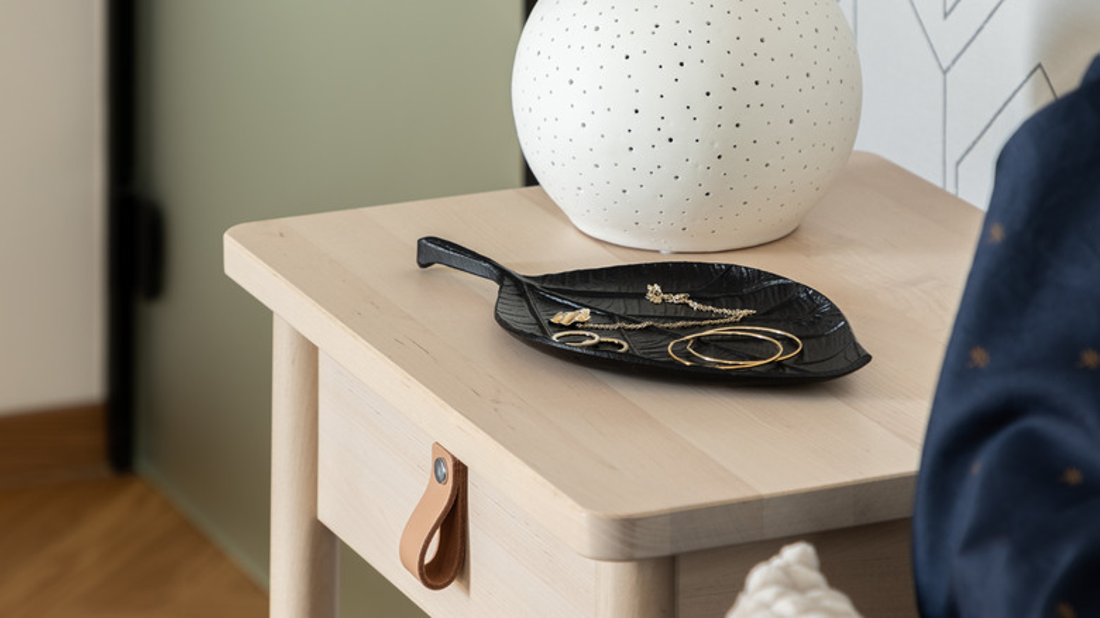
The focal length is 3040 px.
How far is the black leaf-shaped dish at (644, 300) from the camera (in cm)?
161.4
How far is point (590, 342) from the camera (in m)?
1.565
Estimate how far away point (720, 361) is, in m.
1.535
